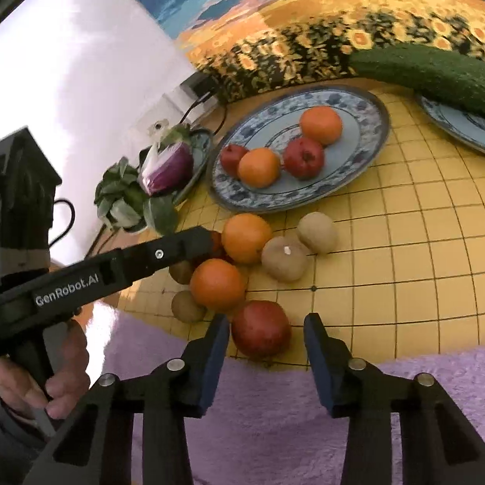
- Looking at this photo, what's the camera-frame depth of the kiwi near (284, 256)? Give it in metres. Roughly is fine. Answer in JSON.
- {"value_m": 0.13}
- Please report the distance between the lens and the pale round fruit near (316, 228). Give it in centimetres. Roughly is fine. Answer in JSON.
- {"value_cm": 13}
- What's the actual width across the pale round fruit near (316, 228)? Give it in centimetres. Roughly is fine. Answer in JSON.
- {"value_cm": 2}
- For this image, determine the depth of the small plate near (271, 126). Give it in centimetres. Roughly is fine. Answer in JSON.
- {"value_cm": 23}
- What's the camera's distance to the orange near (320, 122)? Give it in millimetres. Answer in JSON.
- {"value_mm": 152}
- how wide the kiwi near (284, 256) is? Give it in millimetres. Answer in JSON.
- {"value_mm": 27}
